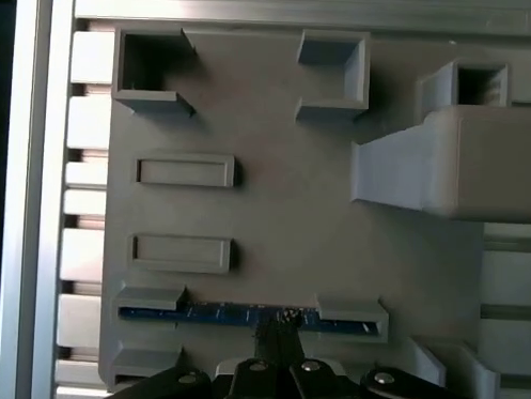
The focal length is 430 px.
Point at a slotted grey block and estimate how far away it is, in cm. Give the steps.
Location: (167, 252)
Endpoints: (131, 251), (229, 256)
Size in the image = sqrt((229 - 131)^2 + (256 - 251)^2) = 98 px
True size ≈ 5.5 cm
Distance = focal length * true size / size in the image = 430 * 5.5 / 98 = 24.1 cm
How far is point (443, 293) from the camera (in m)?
0.239
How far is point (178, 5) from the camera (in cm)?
25.3
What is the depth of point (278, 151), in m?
0.242
